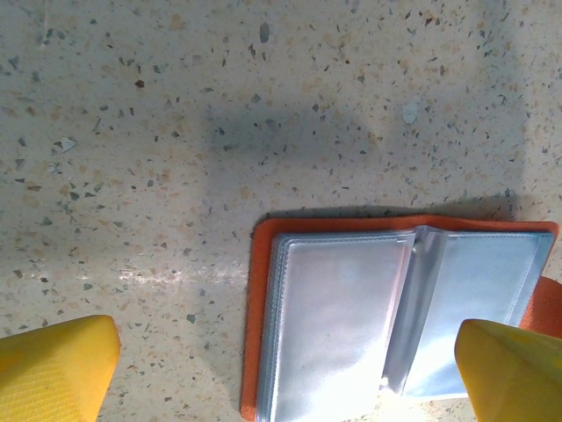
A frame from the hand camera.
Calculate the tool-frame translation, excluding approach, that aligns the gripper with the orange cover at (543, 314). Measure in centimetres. Move the gripper 13.3 centimetres right and 5.4 centimetres down.
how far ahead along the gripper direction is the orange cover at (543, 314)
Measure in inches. Around 2.6 inches forward.
